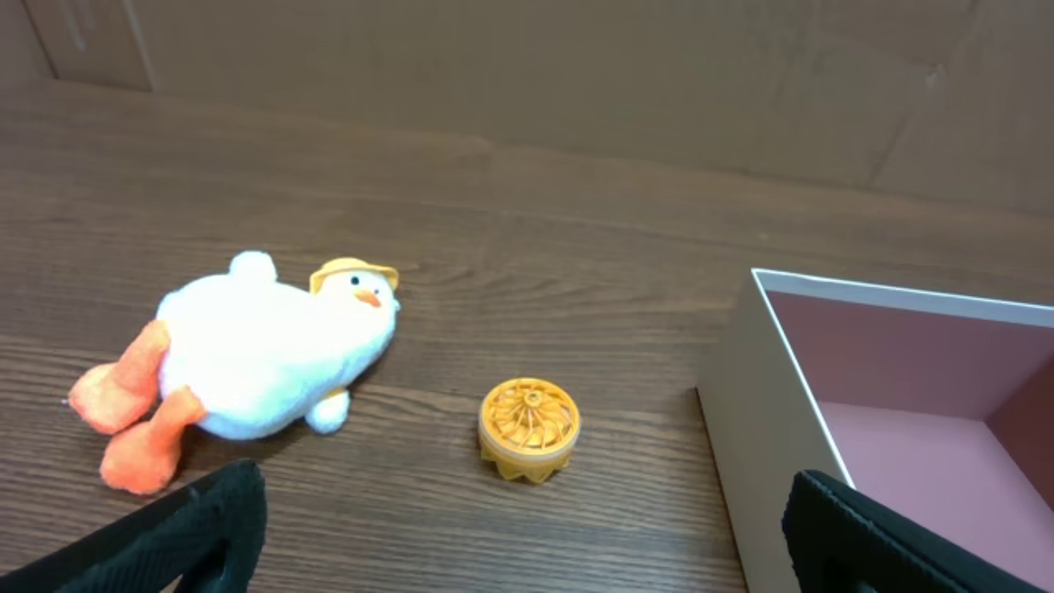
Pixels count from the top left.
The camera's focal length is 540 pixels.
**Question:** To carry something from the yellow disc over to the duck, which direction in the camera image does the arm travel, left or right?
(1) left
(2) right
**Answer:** 1

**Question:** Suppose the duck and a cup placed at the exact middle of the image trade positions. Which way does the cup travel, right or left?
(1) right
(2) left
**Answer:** 2

